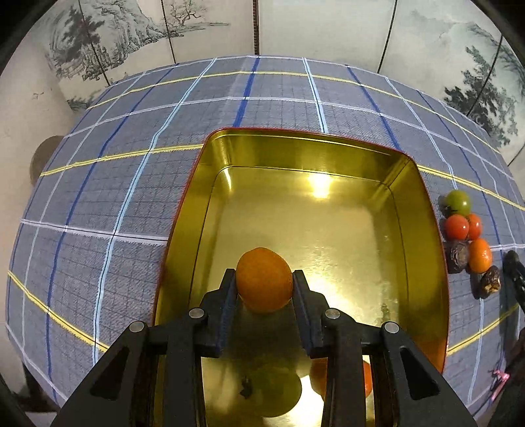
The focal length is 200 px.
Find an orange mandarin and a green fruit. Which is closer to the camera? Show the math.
Orange mandarin: pixel (264, 279), depth ≈ 10.2 cm
Green fruit: pixel (275, 390), depth ≈ 8.1 cm
Compare the depths: 8.1 < 10.2
Answer: green fruit
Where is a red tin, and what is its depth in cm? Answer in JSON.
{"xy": [295, 154], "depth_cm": 16.3}
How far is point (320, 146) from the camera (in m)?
0.151
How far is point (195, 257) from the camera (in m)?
0.143
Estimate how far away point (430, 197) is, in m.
0.175
